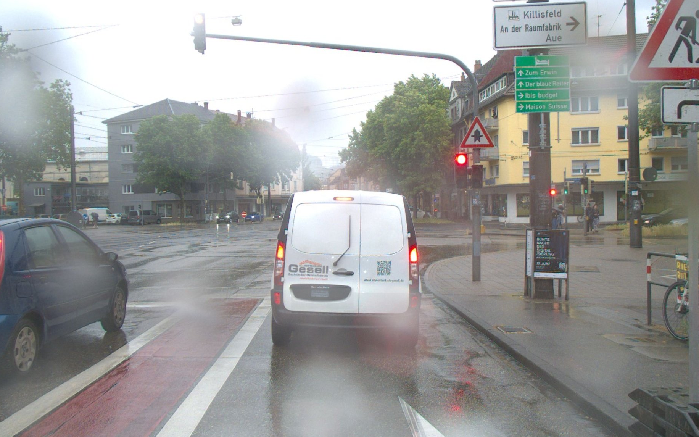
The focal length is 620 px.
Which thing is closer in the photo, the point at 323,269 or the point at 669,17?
the point at 669,17

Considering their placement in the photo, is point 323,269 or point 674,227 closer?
point 323,269

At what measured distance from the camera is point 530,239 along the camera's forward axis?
12.0 m

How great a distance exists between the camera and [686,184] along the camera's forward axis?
176 ft

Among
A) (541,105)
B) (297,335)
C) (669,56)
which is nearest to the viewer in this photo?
(669,56)

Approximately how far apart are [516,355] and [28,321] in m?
4.92

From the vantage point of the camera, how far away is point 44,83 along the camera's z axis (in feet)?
250

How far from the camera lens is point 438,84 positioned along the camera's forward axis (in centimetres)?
1193

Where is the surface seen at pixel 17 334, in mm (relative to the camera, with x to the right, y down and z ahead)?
(-2954, 989, 5499)

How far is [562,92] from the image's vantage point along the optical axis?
11480 millimetres

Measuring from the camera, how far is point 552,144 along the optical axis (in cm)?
1160

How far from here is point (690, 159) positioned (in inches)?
2113

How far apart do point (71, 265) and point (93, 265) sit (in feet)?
2.17

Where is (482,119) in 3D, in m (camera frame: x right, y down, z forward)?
(3.18, -2.26, 14.72)

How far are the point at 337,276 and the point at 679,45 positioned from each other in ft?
13.4

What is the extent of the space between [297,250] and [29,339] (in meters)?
2.74

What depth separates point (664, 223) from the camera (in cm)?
3417

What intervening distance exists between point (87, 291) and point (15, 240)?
54.6 inches

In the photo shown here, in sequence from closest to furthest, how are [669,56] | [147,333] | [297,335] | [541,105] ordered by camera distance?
[669,56], [297,335], [147,333], [541,105]

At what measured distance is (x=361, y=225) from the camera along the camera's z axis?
6.85 m

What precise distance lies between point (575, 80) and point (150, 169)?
71.2m

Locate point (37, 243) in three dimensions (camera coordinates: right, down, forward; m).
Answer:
(-2.88, 0.22, 5.68)
